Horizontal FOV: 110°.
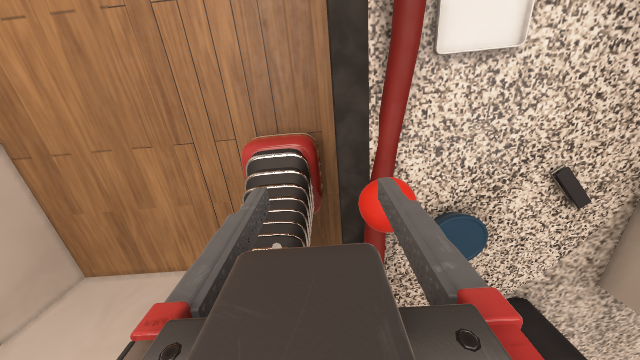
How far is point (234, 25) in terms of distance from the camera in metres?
1.23

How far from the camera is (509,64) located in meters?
0.35

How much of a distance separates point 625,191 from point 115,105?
213.3 centimetres

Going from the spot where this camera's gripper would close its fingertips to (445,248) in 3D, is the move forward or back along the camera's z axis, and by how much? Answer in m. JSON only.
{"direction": "back", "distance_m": 0.079}

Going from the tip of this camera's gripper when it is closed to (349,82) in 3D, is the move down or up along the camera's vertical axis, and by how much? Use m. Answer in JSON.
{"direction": "up", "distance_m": 0.167}

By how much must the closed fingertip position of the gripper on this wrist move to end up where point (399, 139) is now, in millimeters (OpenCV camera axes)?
(139, -81, 231)

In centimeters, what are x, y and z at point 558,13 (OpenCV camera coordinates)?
(34.7, -24.3, 32.8)

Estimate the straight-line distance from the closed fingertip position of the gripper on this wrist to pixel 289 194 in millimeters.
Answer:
946

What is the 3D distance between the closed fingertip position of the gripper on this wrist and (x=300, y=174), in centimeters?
100.8

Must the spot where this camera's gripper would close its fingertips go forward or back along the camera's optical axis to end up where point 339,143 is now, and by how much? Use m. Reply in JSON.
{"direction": "forward", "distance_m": 0.234}

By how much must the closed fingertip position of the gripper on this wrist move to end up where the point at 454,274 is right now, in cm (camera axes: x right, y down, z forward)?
(4.4, 2.3, -9.1)

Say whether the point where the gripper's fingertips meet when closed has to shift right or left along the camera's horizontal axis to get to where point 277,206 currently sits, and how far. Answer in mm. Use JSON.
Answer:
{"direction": "left", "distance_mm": 199}

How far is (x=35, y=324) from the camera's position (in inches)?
60.14

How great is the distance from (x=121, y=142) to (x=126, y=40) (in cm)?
61.6

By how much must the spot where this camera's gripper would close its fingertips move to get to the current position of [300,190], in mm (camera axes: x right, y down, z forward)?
(-99, 42, 947)

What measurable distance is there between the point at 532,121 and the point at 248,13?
136.0 cm

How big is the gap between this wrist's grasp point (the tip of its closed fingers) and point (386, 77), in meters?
0.27

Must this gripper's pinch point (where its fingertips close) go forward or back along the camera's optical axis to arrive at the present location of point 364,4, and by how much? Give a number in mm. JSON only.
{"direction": "forward", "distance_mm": 157}

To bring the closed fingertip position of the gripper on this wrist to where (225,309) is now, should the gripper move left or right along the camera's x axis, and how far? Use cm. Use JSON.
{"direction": "left", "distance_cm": 1.7}

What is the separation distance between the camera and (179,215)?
1.68 m
